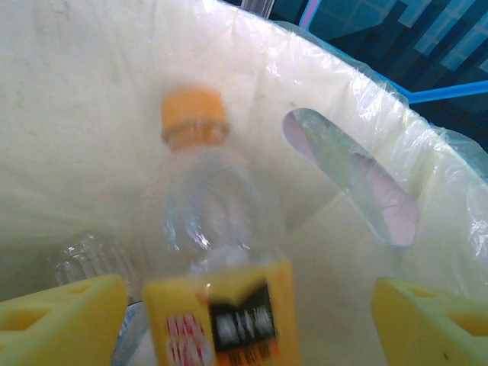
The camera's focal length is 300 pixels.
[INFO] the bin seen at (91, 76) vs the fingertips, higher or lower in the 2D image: Higher.
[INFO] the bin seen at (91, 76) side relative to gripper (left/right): Left.
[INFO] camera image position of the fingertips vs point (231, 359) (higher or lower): Higher.
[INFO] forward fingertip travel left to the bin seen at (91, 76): 8 cm.
